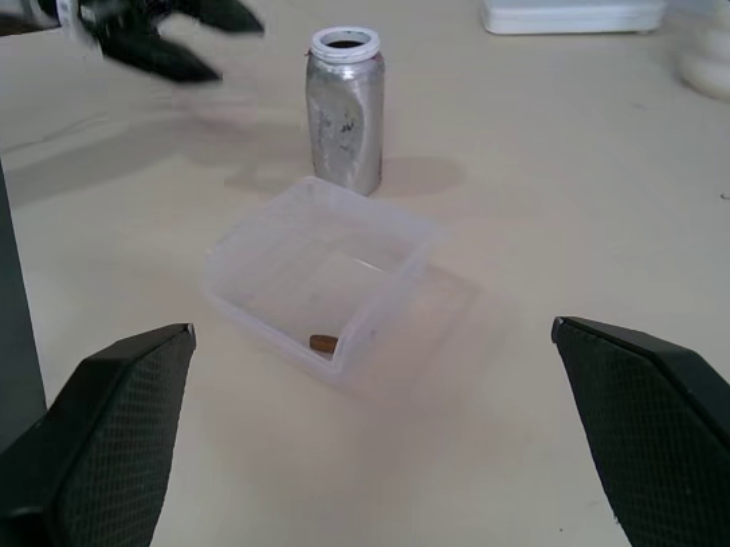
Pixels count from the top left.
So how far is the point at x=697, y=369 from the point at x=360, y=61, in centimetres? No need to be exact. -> 32
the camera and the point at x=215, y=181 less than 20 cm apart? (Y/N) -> N
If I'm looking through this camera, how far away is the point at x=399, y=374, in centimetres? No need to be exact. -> 29
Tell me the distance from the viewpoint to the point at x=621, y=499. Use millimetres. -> 82
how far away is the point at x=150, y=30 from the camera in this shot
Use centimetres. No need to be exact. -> 36
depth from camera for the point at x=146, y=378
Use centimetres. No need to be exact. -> 8
